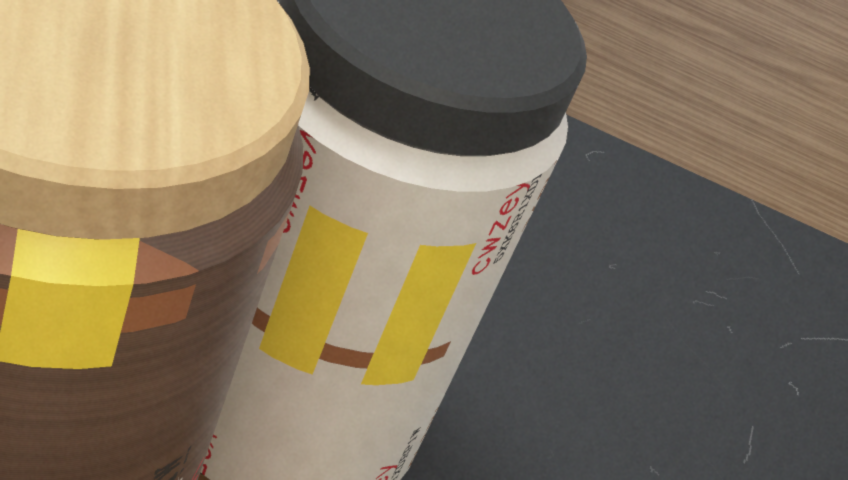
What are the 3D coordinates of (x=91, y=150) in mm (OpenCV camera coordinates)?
(-52, -14, 239)

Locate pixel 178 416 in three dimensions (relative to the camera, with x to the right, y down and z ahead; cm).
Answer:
(-4.6, 3.3, 28.6)

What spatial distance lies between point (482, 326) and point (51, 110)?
0.221m

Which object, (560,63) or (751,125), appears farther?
(751,125)

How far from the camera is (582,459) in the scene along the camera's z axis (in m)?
0.418

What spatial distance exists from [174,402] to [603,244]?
236mm

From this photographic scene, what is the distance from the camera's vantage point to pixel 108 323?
0.253 meters

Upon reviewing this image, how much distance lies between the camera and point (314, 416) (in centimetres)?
34.2

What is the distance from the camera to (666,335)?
0.468 meters

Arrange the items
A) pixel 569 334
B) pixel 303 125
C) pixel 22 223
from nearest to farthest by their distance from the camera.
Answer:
pixel 22 223
pixel 303 125
pixel 569 334

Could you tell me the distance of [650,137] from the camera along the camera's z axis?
5.454ft

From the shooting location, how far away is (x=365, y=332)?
1.064 ft

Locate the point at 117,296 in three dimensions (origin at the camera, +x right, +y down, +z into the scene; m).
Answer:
(-0.050, 0.009, 0.249)

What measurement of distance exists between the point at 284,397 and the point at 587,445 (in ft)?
0.378

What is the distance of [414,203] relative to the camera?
0.986 feet

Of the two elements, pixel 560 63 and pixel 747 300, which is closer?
pixel 560 63

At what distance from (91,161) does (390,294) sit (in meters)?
0.095

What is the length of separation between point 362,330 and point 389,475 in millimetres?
60

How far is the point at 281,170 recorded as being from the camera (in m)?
0.275

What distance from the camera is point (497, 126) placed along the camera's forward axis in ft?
0.966

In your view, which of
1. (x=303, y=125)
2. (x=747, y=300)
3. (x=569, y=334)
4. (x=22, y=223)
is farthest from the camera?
(x=747, y=300)

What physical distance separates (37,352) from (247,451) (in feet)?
0.349

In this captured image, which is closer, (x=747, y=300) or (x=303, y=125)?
(x=303, y=125)
